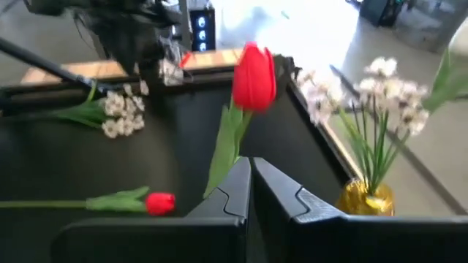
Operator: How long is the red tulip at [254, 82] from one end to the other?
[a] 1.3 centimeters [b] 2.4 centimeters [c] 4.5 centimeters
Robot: c
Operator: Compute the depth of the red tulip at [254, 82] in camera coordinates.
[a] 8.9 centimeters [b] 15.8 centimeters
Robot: b
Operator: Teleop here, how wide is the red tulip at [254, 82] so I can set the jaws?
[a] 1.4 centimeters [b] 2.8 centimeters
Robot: b
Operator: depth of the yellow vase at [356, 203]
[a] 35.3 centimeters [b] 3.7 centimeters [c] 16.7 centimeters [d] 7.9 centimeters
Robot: a
